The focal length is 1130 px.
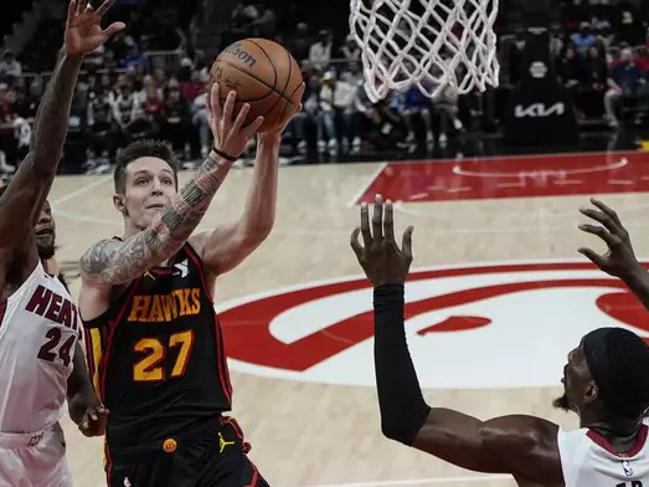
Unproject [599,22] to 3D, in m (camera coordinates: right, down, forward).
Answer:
(5.07, -4.05, 20.70)

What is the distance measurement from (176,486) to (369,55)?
4.58 meters

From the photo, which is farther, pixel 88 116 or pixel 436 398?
pixel 88 116

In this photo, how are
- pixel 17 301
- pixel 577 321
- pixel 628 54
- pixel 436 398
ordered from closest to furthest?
pixel 17 301 → pixel 436 398 → pixel 577 321 → pixel 628 54

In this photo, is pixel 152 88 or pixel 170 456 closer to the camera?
pixel 170 456

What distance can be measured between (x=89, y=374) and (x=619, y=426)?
1893mm

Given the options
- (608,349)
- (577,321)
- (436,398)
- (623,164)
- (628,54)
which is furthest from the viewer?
(628,54)

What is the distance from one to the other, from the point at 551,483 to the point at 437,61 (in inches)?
205

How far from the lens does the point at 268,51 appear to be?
12.0 ft

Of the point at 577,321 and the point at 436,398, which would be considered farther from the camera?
the point at 577,321

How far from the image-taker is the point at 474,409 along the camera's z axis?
22.0 feet

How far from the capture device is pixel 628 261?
2.89 meters

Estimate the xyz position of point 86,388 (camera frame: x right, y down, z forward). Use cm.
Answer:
(-82, 50, 388)

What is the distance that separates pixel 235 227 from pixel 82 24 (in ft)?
2.96

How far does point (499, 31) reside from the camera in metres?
20.7

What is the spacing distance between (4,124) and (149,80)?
260 centimetres

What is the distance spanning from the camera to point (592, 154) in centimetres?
1669

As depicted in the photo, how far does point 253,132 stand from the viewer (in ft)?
11.0

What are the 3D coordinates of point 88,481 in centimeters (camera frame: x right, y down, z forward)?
(-123, 124, 591)

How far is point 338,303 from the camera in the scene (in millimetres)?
9226

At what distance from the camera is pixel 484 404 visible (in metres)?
6.77

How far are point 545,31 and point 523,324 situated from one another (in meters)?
9.69

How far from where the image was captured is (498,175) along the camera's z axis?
15320mm
